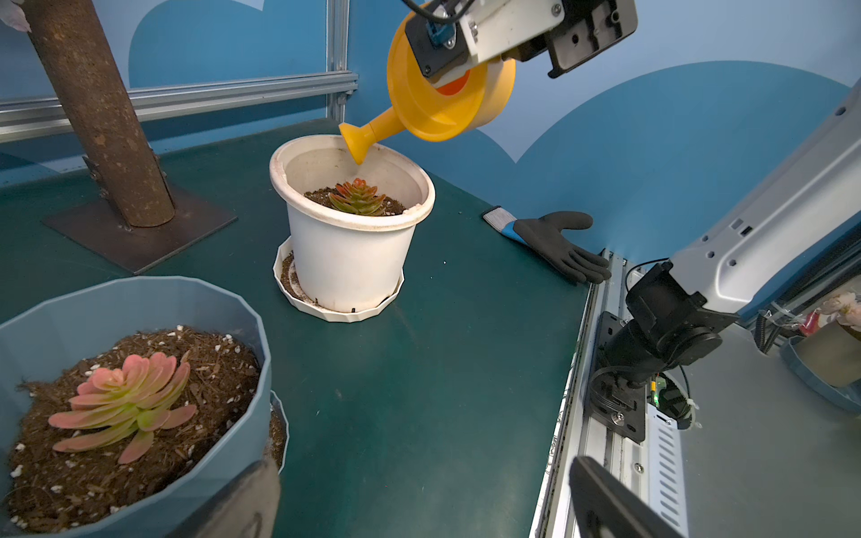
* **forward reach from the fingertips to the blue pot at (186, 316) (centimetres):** 12.3
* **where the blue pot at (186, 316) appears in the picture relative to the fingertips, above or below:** above
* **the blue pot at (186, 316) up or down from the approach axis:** down
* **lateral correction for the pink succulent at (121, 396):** left
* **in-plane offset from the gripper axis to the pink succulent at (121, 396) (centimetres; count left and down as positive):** [16.8, 3.4]
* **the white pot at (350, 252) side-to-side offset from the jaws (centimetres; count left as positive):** 7.2
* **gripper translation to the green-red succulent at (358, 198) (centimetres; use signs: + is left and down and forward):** [7.1, -2.7, 26.2]
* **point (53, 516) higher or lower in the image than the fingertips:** lower
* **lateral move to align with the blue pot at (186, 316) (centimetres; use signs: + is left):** 17.0
